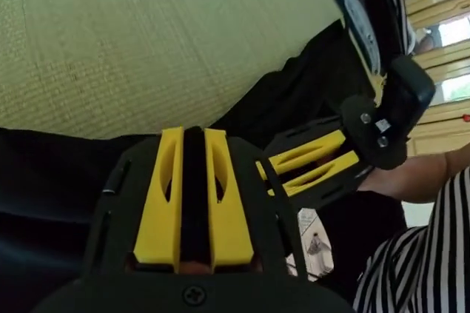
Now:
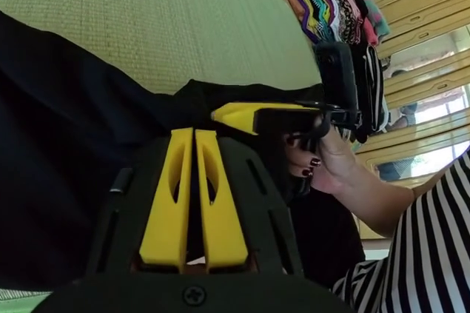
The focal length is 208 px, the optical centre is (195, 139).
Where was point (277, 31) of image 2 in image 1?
out of view
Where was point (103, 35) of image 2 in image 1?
[66, 67]
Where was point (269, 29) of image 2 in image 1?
out of view
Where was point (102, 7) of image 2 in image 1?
[53, 31]
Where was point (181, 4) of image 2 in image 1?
out of view
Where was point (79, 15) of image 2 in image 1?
[31, 55]
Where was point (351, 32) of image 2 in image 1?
out of view
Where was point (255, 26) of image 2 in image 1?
out of view
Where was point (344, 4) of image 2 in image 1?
out of view
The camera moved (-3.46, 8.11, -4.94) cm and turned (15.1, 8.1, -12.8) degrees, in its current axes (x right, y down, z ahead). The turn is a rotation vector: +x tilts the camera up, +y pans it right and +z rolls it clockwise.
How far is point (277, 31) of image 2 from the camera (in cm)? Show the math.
Match in image 1: out of view, so can't triangulate
Estimated depth ≈ 63.6 cm
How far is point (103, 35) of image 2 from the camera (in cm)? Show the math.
Match in image 1: (66, 67)
Lens distortion: too large to triangulate
Estimated depth ≈ 25.3 cm
